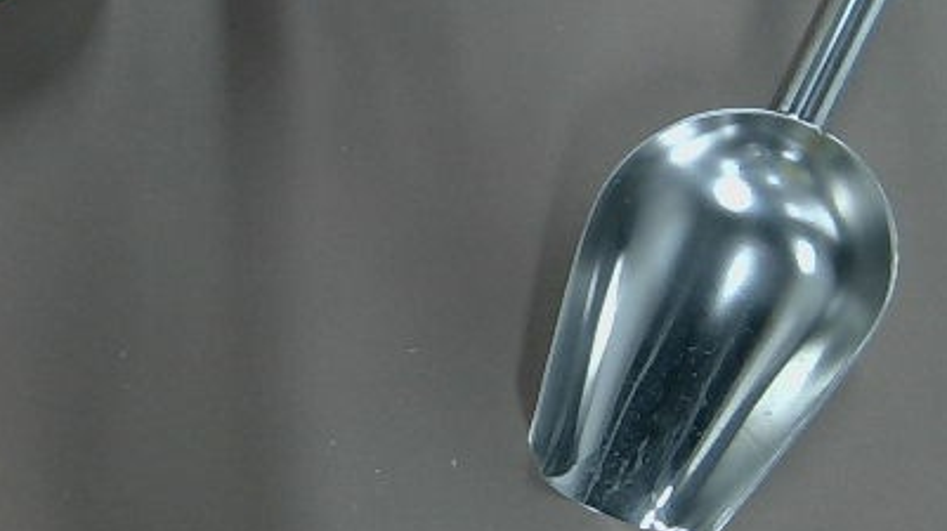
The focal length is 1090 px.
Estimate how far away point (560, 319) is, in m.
0.37
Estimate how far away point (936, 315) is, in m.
0.39
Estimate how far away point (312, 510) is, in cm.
39.4
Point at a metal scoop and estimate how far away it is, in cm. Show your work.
Position in the image: (735, 256)
Endpoints: (680, 123), (894, 276)
Apparent size = sqrt((894 - 680)^2 + (276 - 123)^2) = 263 px
Real size: about 8.4 cm
Depth = focal length * real size / apparent size = 1090 * 8.4 / 263 = 34.8 cm
